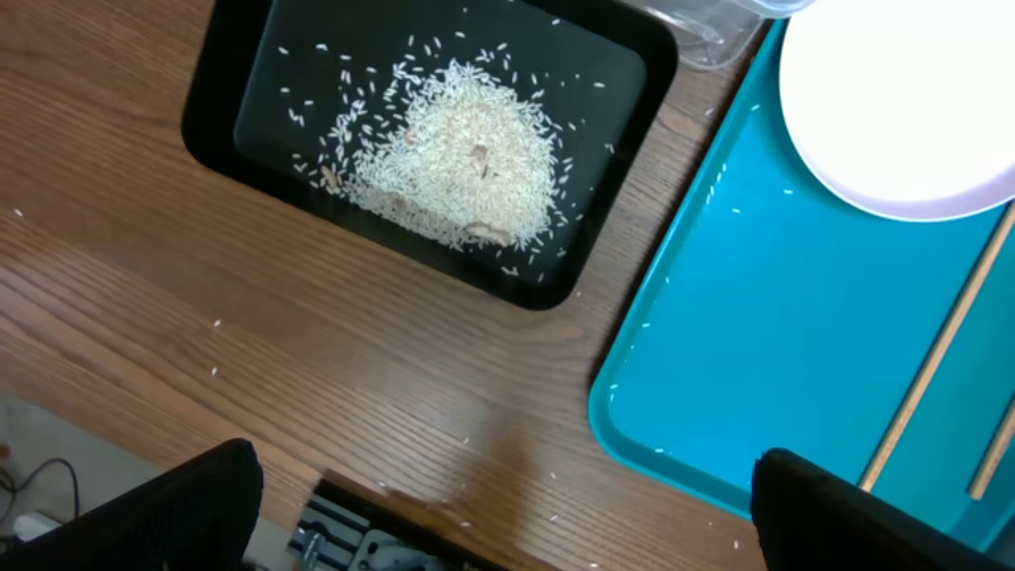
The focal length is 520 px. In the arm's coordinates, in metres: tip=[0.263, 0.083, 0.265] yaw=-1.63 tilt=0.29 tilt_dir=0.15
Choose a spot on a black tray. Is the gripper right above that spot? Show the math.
Black tray: at (608, 45)
Going straight down, the gripper lands at: (532, 269)
Offset right in the image ≈ 0.047 m
Offset up in the image ≈ 0.145 m
Image right, in the arm's axes = (cos(yaw), sin(yaw)) = (cos(-1.63), sin(-1.63)) = (-0.059, -0.998)
Image up, in the arm's axes = (-sin(yaw), cos(yaw)) = (0.998, -0.059)
Move = offset right × image right + offset up × image up = 0.047 × (-0.059, -0.998) + 0.145 × (0.998, -0.059) = (0.142, -0.055) m
New position = tip + move = (0.263, 0.083) + (0.142, -0.055) = (0.405, 0.028) m
Distance to move = √(0.142² + (-0.055)²) = 0.152 m
Lined up (within 0.02 m)? 0.152 ≥ 0.02, so no
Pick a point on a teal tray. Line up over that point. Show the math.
Teal tray: at (798, 294)
Going straight down, the gripper lands at: (532, 269)
Offset right in the image ≈ 0.181 m
Offset up in the image ≈ -0.014 m
Image right, in the arm's axes = (cos(yaw), sin(yaw)) = (cos(-1.63), sin(-1.63)) = (-0.059, -0.998)
Image up, in the arm's axes = (-sin(yaw), cos(yaw)) = (0.998, -0.059)
Move = offset right × image right + offset up × image up = 0.181 × (-0.059, -0.998) + (-0.014) × (0.998, -0.059) = (-0.025, -0.180) m
New position = tip + move = (0.263, 0.083) + (-0.025, -0.180) = (0.238, -0.097) m
Distance to move = √((-0.025)² + (-0.180)²) = 0.182 m
Lined up to begin with (within 0.02 m)? 0.182 ≥ 0.02, so no
